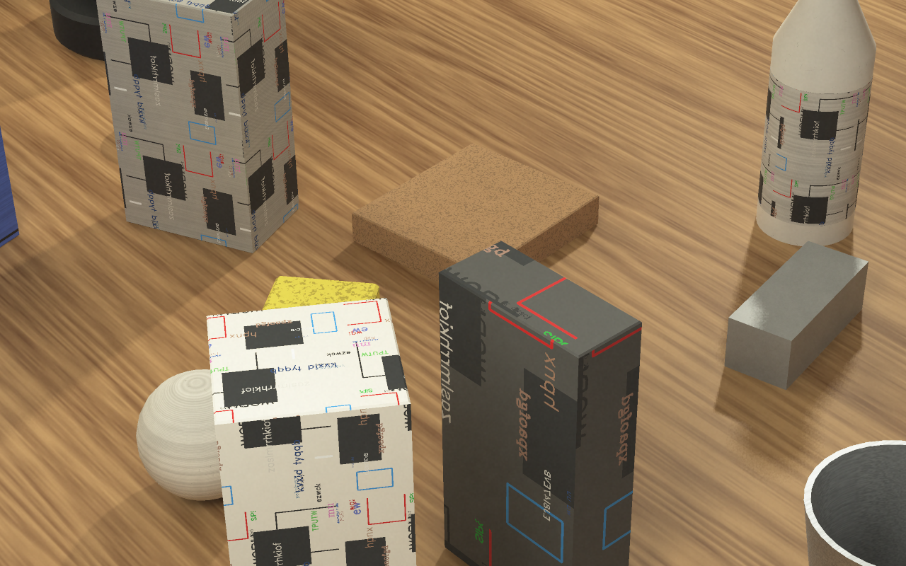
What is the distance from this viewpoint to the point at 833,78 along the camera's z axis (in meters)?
1.049

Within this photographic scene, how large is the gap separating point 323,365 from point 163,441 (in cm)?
23.7

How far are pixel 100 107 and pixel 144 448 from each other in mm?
446

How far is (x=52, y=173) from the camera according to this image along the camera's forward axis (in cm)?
120.2

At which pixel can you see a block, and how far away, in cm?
(795, 314), 99.6 cm

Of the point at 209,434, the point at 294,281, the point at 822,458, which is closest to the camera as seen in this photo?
the point at 209,434

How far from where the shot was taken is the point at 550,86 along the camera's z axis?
1295 mm

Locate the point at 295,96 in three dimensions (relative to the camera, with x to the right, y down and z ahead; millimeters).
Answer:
(-113, -134, 1288)

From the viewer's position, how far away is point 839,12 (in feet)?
3.414

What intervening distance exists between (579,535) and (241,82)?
38.6 centimetres

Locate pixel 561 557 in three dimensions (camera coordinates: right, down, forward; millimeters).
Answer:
(49, 124, 813)

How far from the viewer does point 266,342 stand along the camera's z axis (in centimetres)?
68.7

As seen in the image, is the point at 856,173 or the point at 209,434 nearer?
the point at 209,434

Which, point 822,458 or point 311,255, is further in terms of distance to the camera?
point 311,255

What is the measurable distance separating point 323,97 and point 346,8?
0.148 metres

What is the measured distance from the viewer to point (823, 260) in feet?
3.414

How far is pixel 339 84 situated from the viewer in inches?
51.29

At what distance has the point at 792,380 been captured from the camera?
99.8 centimetres
